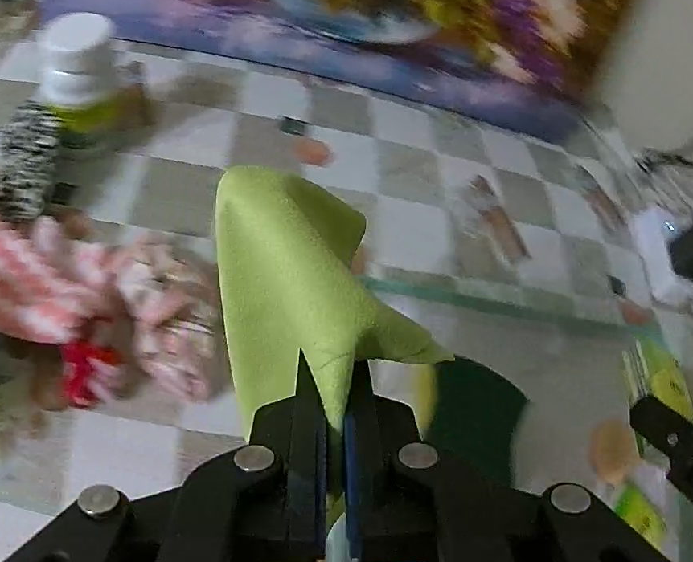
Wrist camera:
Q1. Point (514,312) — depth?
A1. About 353mm.

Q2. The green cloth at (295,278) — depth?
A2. About 122mm.

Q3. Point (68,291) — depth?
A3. About 252mm.

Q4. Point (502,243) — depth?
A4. About 407mm.

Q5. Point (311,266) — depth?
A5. About 123mm.

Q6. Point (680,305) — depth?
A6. About 457mm.

